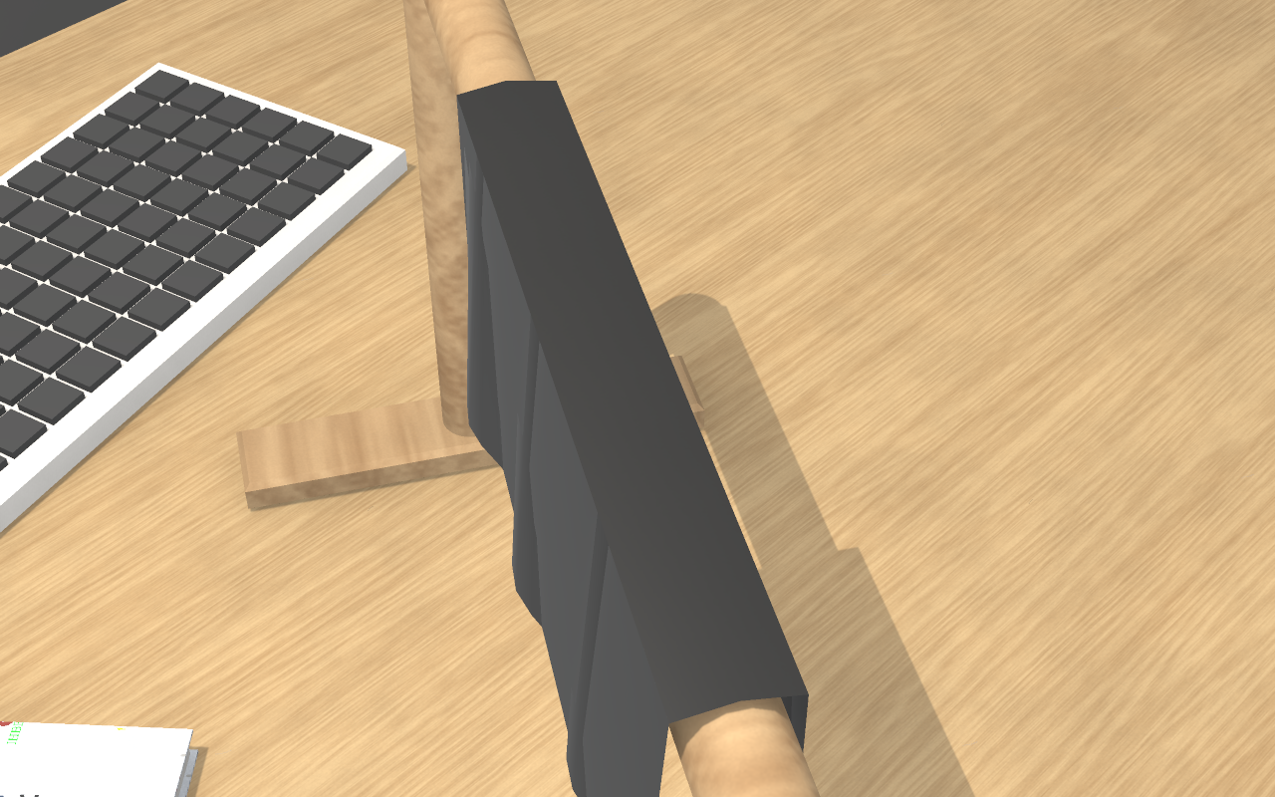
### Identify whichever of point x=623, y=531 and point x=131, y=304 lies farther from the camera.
point x=131, y=304

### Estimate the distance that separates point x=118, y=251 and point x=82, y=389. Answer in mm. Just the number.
74

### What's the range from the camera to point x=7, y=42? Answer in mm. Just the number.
1108

